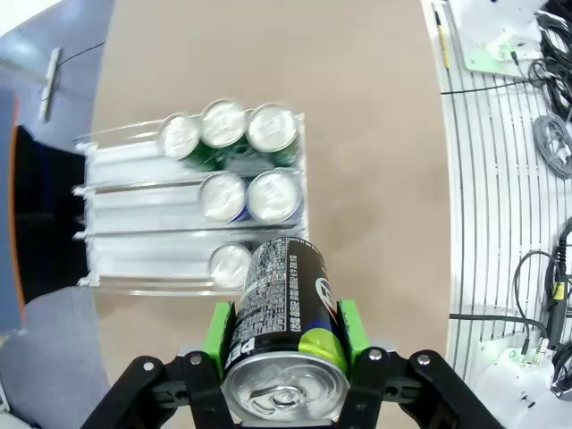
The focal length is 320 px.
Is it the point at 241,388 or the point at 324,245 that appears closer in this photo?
the point at 241,388

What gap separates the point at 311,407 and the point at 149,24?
0.631 meters

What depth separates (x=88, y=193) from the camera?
0.483 m

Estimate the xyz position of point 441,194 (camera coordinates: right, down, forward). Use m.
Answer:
(0.230, -0.033, 0.442)

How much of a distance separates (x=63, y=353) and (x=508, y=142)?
2241 mm

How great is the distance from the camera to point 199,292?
1.552 feet

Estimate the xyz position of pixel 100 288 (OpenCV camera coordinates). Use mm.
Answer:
(-329, 126, 490)

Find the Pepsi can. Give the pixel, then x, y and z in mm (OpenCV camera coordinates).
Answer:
[284, 286], at (-1, 31, 142)

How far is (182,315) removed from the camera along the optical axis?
47.6 cm

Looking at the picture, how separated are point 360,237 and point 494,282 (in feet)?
1.157

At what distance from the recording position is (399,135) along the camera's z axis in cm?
44.8

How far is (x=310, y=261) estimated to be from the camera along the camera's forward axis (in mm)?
172

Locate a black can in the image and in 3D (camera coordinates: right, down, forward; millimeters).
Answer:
[231, 264], at (-61, 52, 341)

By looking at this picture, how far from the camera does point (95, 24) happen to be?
1478 mm

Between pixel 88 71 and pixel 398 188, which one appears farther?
pixel 88 71

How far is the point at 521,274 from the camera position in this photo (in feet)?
1.801

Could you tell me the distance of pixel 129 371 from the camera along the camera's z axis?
9.2cm

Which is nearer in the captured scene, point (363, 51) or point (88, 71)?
point (363, 51)

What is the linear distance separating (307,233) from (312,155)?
0.112 metres
